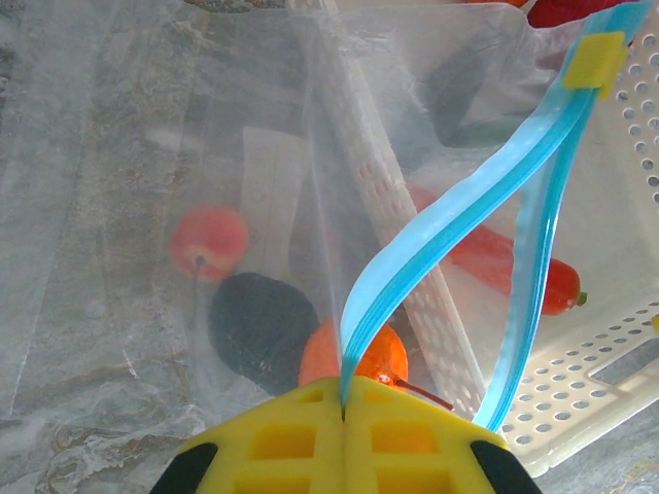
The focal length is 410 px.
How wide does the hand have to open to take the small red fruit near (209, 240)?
45 millimetres
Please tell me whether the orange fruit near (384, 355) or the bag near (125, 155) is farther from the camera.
The bag
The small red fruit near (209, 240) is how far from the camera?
259 millimetres
